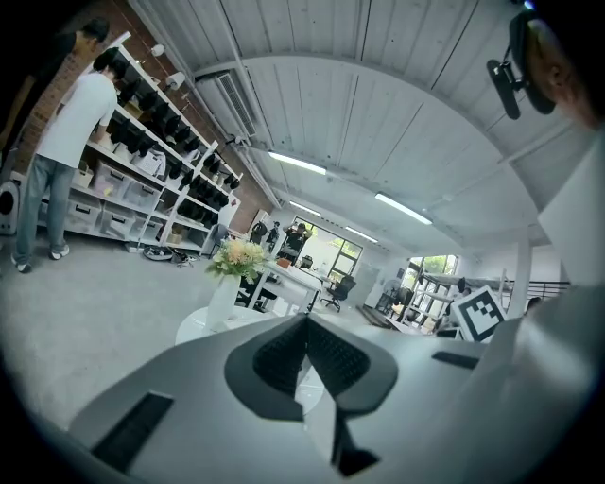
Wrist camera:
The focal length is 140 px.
In the comparison between the surface at x=209, y=195 and the surface at x=250, y=195, the closer to the camera is the surface at x=209, y=195.
Relative to the camera, the surface at x=305, y=206 sits at a depth of 4.8 metres.
From the viewpoint of this photo, the surface at x=393, y=217 is 3.3 metres away.
Relative to the camera, the surface at x=366, y=225 sits at a depth of 4.3 metres.
